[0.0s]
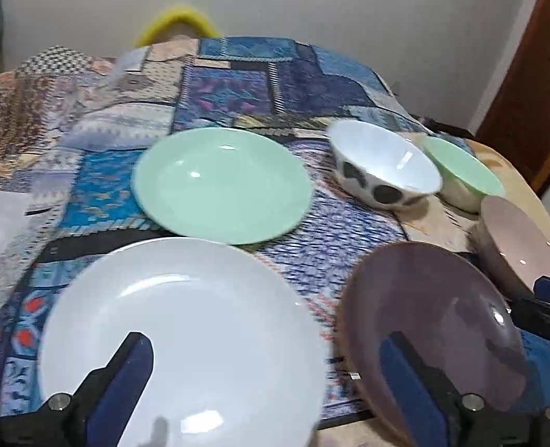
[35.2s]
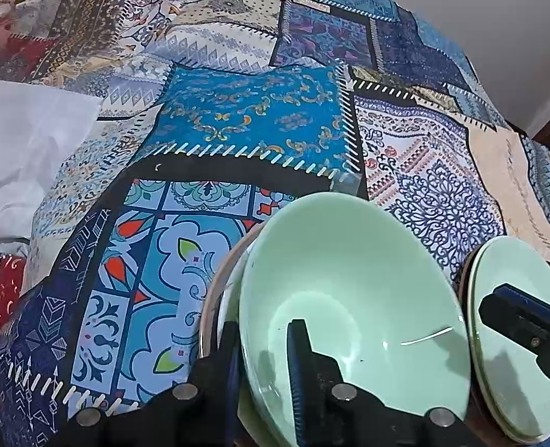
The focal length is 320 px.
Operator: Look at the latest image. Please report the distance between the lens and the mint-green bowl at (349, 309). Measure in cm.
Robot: 16.5
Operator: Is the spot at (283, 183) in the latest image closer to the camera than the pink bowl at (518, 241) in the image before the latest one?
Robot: yep
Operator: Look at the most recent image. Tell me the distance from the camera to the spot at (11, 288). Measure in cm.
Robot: 23.7
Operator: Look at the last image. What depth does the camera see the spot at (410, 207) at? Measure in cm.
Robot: 26.8
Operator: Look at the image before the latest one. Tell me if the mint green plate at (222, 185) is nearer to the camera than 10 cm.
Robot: nope
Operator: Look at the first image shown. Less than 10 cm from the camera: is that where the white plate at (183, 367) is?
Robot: nope
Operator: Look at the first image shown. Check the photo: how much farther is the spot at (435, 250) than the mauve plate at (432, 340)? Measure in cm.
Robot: 5.2
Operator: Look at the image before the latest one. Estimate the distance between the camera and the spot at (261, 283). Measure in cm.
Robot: 23.3
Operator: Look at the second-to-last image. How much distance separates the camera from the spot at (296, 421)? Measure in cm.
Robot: 16.6
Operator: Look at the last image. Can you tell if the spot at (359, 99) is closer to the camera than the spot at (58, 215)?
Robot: nope
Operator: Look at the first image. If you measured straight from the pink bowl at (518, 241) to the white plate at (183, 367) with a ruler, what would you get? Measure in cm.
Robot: 40.7
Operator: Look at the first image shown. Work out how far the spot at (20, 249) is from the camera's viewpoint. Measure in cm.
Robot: 29.7
